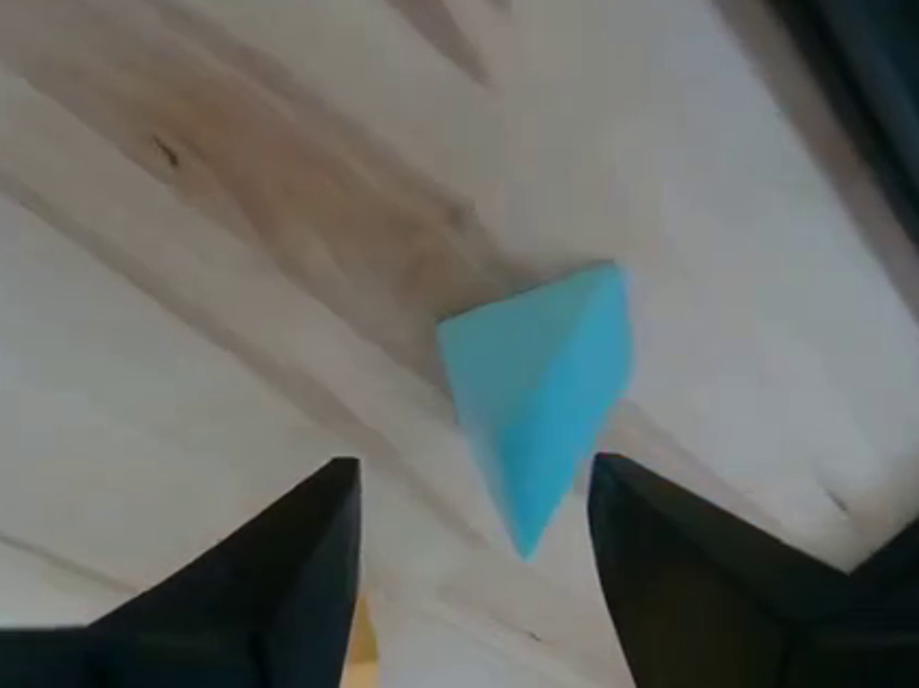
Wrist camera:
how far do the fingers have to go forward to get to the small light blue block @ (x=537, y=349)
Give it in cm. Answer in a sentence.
The remaining forward travel before the fingers are even with the small light blue block @ (x=537, y=349) is 4.0 centimetres.
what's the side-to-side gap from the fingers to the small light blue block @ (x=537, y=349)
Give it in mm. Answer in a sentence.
The lateral move that lines the hand up with the small light blue block @ (x=537, y=349) is 16 millimetres right.
